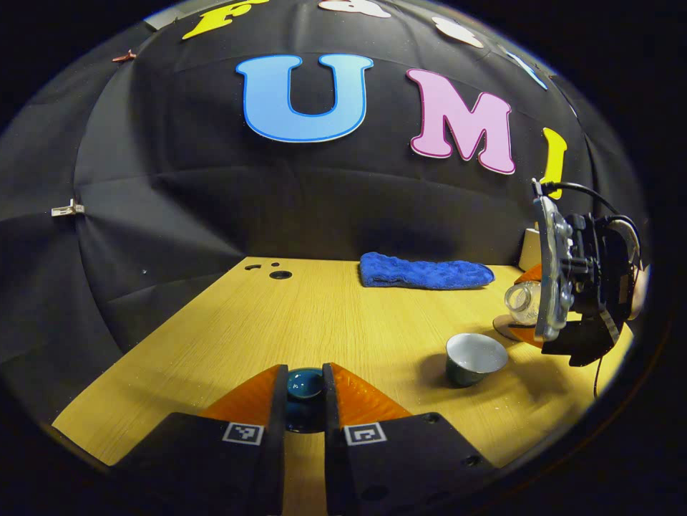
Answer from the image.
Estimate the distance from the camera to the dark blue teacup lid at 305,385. Its depth is about 111 millimeters.
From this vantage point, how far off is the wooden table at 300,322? I'd say 332 millimeters.
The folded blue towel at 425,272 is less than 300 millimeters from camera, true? Nope.
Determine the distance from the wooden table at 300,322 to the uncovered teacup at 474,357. It comes to 257 millimeters.
